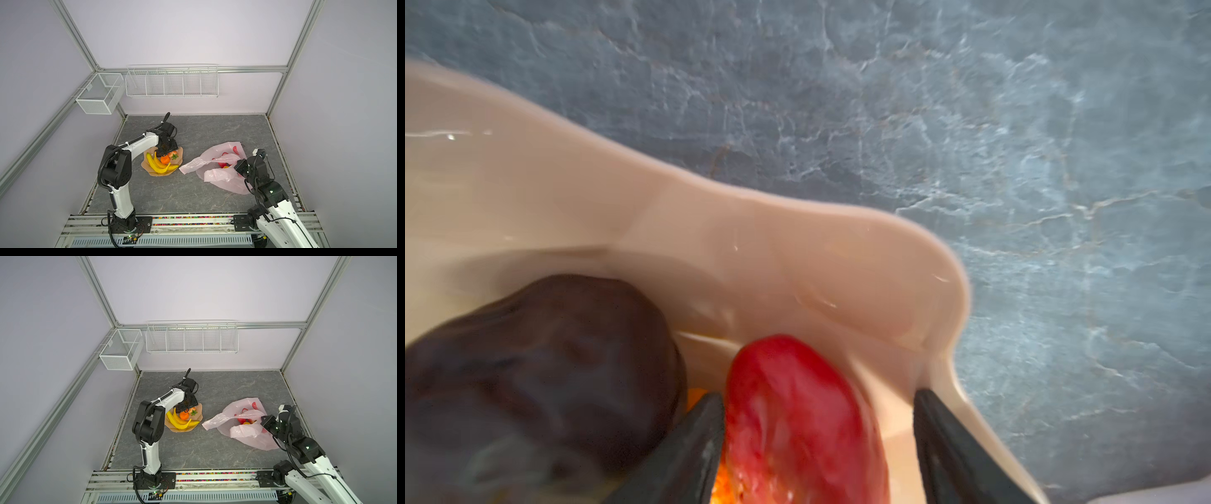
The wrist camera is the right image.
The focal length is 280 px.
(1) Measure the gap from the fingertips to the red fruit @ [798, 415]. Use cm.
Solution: 0.8 centimeters.
